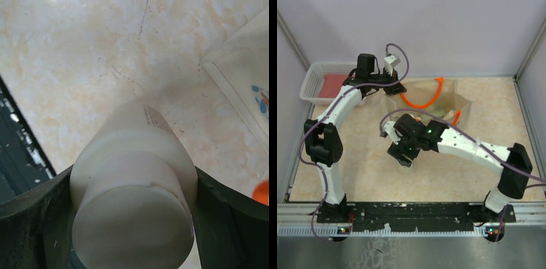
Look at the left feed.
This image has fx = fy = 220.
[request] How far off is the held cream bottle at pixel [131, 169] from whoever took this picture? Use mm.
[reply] 94 millimeters
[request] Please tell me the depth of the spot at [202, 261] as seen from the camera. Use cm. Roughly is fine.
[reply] 11 centimeters
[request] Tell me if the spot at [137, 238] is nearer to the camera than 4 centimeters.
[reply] No
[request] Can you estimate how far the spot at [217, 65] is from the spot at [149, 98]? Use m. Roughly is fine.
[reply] 0.09 meters
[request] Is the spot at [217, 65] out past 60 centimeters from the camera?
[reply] No
